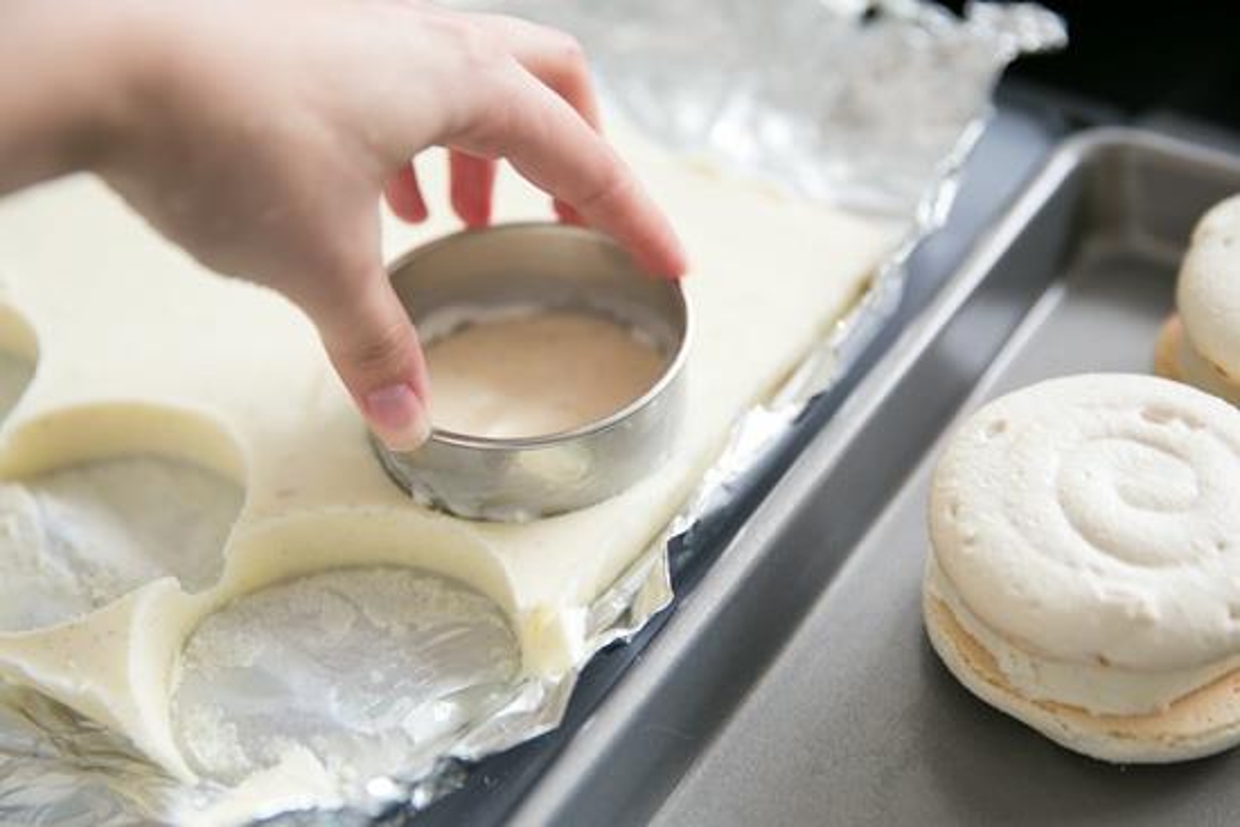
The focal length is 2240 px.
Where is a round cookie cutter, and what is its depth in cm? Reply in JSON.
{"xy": [526, 289], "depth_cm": 52.3}
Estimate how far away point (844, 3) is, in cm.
62.2
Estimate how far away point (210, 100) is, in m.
0.384
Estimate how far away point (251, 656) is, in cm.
46.9
